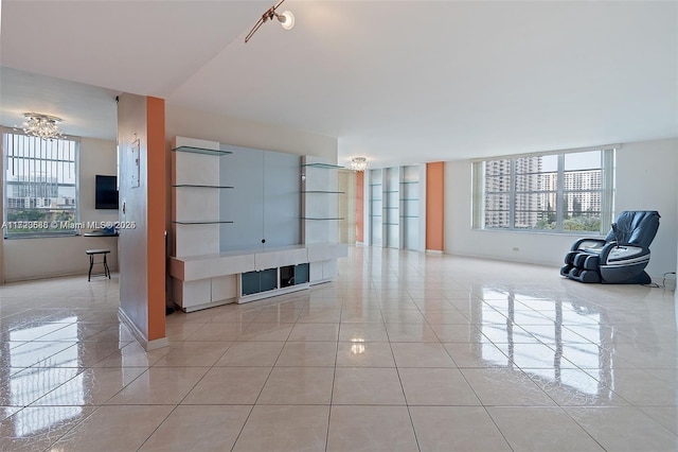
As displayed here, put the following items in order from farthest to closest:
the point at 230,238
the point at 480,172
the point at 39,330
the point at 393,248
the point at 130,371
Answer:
the point at 393,248, the point at 480,172, the point at 230,238, the point at 39,330, the point at 130,371

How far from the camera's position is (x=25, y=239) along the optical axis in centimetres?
625

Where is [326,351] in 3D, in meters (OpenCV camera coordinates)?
(-0.12, 1.22, 3.16)

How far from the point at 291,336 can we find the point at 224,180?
265 cm

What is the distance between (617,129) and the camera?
589cm

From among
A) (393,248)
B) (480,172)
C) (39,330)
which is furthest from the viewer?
(393,248)

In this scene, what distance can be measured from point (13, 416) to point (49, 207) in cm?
601

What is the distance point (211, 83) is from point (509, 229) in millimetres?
8397

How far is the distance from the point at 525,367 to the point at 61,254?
826 cm

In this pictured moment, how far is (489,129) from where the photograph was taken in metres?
6.02

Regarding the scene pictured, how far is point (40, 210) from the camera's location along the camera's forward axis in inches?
256

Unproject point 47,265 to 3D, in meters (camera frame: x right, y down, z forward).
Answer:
(-5.81, 0.79, 6.49)

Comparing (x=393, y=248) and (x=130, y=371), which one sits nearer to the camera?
(x=130, y=371)

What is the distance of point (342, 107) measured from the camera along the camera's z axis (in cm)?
470

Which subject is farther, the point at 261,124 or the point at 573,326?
the point at 261,124

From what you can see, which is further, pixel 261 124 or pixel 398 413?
pixel 261 124

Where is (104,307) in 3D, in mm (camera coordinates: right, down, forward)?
(-3364, 1162, 4676)

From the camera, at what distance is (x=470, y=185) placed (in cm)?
962

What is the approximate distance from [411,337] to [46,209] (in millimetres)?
7508

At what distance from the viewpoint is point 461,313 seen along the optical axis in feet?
14.3

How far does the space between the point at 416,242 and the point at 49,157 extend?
978cm

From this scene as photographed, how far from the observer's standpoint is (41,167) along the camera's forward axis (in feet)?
21.4

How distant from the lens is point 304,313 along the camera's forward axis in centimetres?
434
